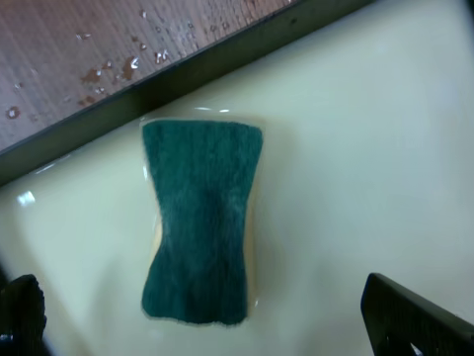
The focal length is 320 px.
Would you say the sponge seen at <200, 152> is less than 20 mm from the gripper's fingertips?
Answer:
No
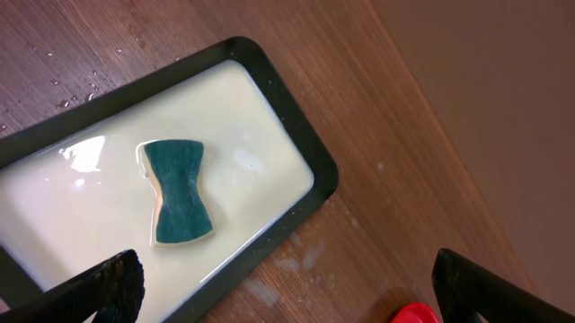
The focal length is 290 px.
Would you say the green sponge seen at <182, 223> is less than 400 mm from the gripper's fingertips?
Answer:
Yes
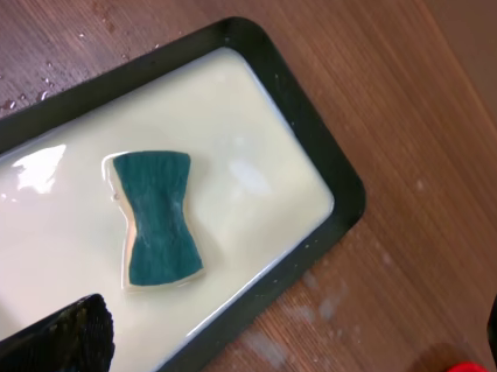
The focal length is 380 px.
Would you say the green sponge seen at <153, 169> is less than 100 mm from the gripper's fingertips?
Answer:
No
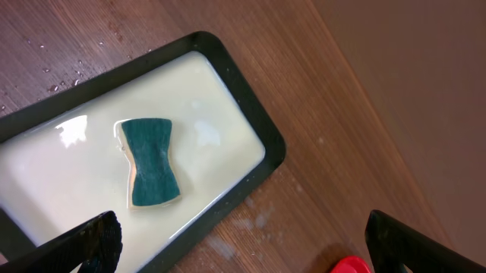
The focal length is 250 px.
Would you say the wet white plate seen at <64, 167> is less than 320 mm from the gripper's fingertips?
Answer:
Yes
